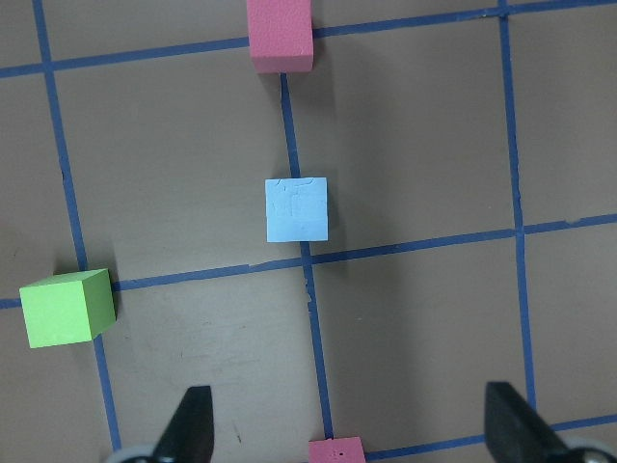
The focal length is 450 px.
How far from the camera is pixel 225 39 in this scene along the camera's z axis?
1.529 ft

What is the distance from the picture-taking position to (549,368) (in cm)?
51.6

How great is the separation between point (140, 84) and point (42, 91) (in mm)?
101

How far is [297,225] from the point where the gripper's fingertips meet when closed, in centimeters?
28.1

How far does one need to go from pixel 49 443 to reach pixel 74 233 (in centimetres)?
24.2

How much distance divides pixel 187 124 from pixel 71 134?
12.2 centimetres

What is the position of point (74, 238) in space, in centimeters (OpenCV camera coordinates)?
(-25.7, 0.9, 48.0)

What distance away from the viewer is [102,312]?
0.461 meters

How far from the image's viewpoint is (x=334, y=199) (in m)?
0.488

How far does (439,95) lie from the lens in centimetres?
48.0

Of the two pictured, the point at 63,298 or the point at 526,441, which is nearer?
the point at 526,441

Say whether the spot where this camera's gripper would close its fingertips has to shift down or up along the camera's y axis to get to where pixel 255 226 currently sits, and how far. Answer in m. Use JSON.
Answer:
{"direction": "up", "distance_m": 0.063}

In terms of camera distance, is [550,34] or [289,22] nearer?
[289,22]

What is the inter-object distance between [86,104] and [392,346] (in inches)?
16.67

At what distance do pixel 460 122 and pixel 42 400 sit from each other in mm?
555

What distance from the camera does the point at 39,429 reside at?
0.500 meters

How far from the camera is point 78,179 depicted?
474 millimetres

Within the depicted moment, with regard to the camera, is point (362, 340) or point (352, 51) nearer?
point (352, 51)

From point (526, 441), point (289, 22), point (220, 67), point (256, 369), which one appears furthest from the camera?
point (256, 369)

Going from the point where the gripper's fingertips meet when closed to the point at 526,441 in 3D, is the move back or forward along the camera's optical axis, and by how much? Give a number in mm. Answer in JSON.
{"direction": "back", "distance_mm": 44}

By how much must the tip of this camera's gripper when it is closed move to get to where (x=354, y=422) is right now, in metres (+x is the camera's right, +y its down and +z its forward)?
(0.036, 0.163, 0.354)

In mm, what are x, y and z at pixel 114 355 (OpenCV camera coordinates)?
(-221, 139, 495)

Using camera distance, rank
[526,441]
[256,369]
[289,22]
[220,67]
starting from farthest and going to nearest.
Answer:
[256,369], [220,67], [289,22], [526,441]

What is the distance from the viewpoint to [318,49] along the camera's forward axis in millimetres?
471

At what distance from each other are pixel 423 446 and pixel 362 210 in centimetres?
28.5

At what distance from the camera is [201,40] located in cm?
46.5

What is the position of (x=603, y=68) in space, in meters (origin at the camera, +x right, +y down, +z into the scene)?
(0.317, -0.176, 0.484)
